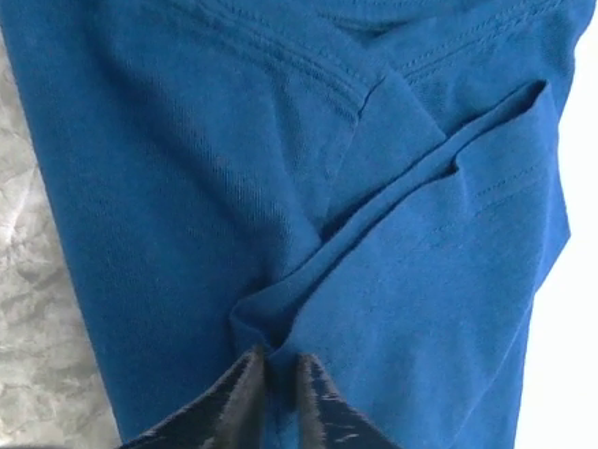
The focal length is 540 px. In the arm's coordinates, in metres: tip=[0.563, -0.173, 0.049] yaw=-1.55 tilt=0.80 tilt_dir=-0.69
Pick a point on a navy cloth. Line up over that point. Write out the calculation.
Navy cloth: pixel (295, 161)
Where the gripper would land: (269, 357)
Offset right in the image ≈ 0.015 m
Offset up in the image ≈ 0.054 m
Image right, in the arm's axes = (cos(yaw), sin(yaw)) = (cos(-1.55), sin(-1.55)) = (0.021, -1.000)
Image up, in the arm's axes = (-sin(yaw), cos(yaw)) = (1.000, 0.021)
Move = offset right × image right + offset up × image up = 0.015 × (0.021, -1.000) + 0.054 × (1.000, 0.021) = (0.054, -0.014) m
New position = tip + move = (0.563, -0.173) + (0.054, -0.014) = (0.617, -0.187) m
Distance to move = √(0.054² + (-0.014)²) = 0.056 m
Lined up to begin with (within 0.02 m)? 0.056 ≥ 0.02, so no
